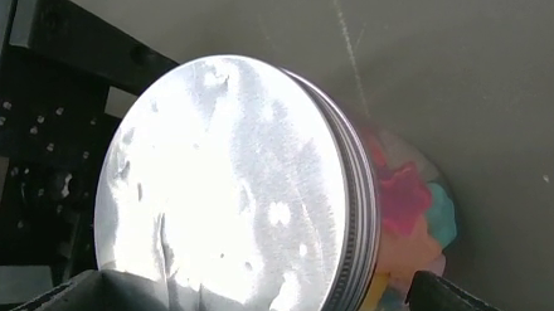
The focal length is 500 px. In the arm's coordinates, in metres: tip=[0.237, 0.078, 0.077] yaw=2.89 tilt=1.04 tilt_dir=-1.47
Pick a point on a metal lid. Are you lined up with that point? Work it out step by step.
Metal lid: pixel (236, 258)
Going straight down, the gripper lands at: (345, 279)
Offset right in the picture ~ 0.009 m (as if seen from straight overhead; perspective puts the point's pixel left of the landing spot)
Offset up in the picture ~ 0.010 m
Picture right, in the arm's axes = (cos(yaw), sin(yaw)) = (cos(2.89), sin(2.89)) = (-0.969, 0.249)
Picture up, in the arm's axes = (-sin(yaw), cos(yaw)) = (-0.249, -0.969)
Move = offset right * picture right + offset up * picture up = 0.009 * (-0.969, 0.249) + 0.010 * (-0.249, -0.969) = (-0.011, -0.007) m
Target = tip + move = (0.237, 0.078) + (-0.011, -0.007) = (0.226, 0.071) m
Length of the move = sqrt((-0.011)**2 + (-0.007)**2) = 0.013 m
Lined up (within 0.02 m)? 0.013 < 0.02, so yes
